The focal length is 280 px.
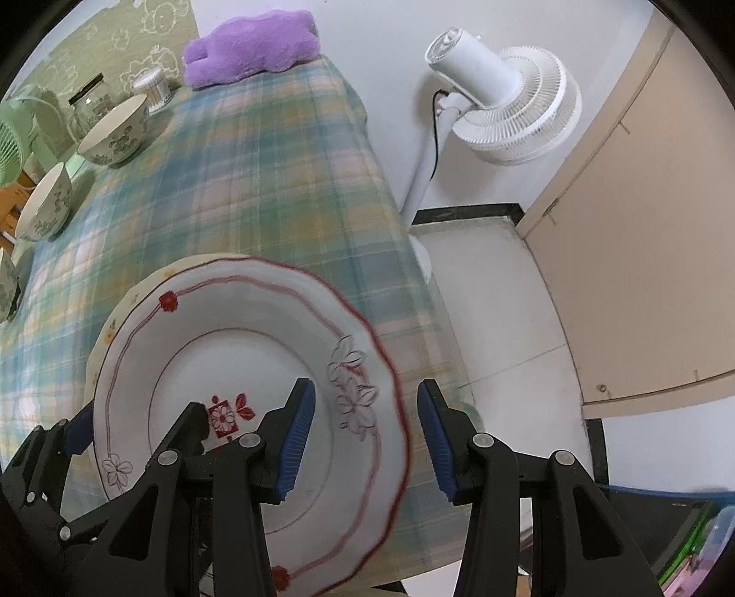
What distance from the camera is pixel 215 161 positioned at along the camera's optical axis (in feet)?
0.781

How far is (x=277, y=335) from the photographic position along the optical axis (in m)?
0.142

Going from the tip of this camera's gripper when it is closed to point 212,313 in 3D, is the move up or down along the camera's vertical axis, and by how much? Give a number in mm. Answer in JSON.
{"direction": "up", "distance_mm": 37}

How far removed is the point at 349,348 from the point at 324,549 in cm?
9.2

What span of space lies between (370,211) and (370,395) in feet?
0.517

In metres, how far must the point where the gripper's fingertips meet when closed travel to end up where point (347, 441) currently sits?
0.025

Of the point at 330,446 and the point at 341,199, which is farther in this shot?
the point at 341,199

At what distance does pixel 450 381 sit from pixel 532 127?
40.7 cm

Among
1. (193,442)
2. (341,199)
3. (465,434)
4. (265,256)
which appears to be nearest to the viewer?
(465,434)

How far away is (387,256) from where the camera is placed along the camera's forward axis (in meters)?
0.207

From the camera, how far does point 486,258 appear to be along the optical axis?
1061 mm

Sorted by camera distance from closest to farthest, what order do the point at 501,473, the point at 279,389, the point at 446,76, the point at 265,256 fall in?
the point at 501,473
the point at 279,389
the point at 265,256
the point at 446,76

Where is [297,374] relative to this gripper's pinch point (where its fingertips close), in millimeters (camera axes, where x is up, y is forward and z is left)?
(6, 10, 36)

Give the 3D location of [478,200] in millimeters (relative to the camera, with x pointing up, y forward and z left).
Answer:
(456, 1004, -453)

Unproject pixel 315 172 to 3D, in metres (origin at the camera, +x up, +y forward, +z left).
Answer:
(0.130, 0.233, 0.045)

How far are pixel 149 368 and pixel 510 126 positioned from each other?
54.0 centimetres

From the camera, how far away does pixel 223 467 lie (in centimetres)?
6.4

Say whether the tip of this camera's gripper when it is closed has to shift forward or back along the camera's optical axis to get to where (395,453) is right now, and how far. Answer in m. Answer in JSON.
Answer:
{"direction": "back", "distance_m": 0.029}

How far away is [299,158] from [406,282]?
0.162 m

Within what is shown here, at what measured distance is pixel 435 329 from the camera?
0.637ft

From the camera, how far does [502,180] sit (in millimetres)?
877

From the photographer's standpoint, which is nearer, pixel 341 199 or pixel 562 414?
pixel 341 199

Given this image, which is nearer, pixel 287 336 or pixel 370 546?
pixel 370 546

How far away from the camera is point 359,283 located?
19.9 centimetres

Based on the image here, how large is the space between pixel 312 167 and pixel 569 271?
1.052 metres

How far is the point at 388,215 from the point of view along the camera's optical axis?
221 mm

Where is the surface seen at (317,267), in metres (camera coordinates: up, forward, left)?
(0.034, 0.201, 0.035)
